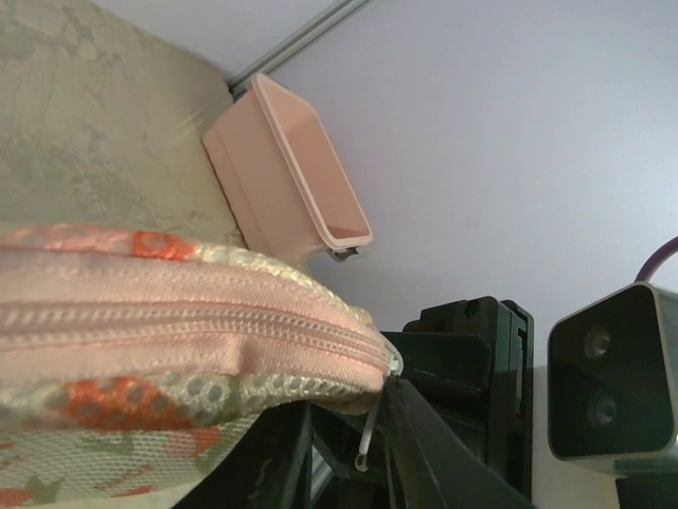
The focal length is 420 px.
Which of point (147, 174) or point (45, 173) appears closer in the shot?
point (45, 173)

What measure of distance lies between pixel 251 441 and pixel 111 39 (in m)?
0.69

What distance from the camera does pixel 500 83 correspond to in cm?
73.4

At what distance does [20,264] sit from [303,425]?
2.10 inches

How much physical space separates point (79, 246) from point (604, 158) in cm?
80.2

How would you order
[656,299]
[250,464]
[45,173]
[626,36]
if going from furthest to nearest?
[626,36], [45,173], [656,299], [250,464]

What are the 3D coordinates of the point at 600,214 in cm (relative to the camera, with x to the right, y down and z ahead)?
(44.0, -6.9, 69.4)

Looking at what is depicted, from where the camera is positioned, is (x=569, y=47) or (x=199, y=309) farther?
(x=569, y=47)

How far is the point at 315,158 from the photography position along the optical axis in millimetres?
785

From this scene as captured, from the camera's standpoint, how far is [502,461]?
131 millimetres

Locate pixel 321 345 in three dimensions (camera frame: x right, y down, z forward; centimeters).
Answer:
(-0.4, 1.9, 8.7)

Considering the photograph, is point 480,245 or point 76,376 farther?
point 480,245

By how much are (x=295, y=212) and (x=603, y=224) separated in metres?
0.52

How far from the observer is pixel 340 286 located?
0.87m

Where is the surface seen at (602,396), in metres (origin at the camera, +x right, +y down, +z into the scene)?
(0.067, 0.036, 0.104)

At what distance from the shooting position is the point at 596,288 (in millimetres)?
704

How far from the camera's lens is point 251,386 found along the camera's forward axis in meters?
0.08

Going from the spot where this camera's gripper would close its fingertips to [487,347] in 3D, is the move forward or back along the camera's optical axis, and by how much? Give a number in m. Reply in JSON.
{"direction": "forward", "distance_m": 0.049}

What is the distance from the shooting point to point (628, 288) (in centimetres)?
10.5

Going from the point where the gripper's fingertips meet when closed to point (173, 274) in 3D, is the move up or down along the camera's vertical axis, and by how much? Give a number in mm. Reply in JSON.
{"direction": "up", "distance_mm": 31}

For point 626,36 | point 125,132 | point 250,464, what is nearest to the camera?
point 250,464

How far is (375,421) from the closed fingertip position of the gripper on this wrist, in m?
0.03

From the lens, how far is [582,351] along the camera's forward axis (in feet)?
0.38

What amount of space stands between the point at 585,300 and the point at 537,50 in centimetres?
44.1

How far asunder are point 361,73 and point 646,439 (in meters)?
0.84

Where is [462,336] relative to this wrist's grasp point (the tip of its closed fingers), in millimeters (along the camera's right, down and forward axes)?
(41, -6, 49)

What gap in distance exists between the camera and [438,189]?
2.592 ft
